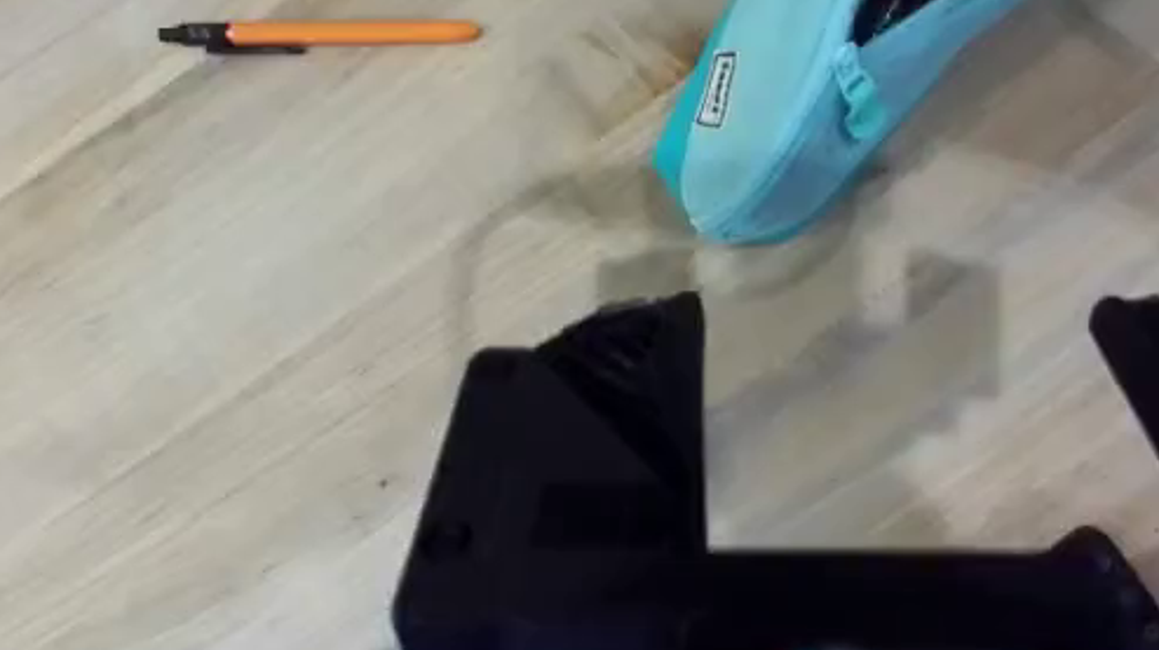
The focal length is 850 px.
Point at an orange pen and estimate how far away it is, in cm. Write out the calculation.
Location: (327, 34)
Opposite edges: (160, 39), (479, 36)
Size in the image = sqrt((479 - 160)^2 + (39 - 36)^2) = 319 px
Physical size ≈ 14.7 cm
Distance from the camera = focal length * physical size / size in the image = 850 * 14.7 / 319 = 39.2 cm
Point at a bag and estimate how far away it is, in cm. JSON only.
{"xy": [784, 127], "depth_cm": 32.0}
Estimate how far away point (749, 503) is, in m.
0.409
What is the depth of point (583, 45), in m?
0.406
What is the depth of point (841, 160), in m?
0.352
